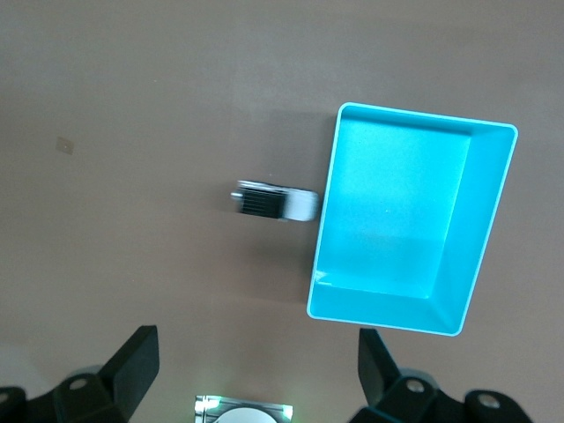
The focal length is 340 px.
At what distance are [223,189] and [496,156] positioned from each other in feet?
1.38

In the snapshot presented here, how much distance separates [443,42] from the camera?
1.696 ft

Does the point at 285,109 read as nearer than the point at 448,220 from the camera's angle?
Yes

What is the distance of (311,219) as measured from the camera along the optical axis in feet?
1.85

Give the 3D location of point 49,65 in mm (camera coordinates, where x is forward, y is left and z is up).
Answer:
(542, 376, 236)

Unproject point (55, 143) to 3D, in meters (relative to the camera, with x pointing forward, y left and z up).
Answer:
(0.572, 0.387, 0.118)

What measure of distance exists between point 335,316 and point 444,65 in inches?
16.90

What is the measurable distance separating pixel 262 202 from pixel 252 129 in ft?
0.40

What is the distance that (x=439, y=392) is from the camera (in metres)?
0.10

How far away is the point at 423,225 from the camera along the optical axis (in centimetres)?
58.7

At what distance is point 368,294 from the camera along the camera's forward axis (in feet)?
2.01

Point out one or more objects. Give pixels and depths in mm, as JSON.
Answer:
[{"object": "empty bin", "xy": [480, 221], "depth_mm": 500}, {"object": "jeep", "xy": [274, 203], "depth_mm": 535}]

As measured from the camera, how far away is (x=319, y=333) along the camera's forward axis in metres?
0.64

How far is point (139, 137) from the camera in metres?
0.57

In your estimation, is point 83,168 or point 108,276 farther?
point 108,276

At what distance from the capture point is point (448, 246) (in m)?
0.58

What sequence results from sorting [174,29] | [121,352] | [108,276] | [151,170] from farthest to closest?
[108,276] > [151,170] > [174,29] > [121,352]

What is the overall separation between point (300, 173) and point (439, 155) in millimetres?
230
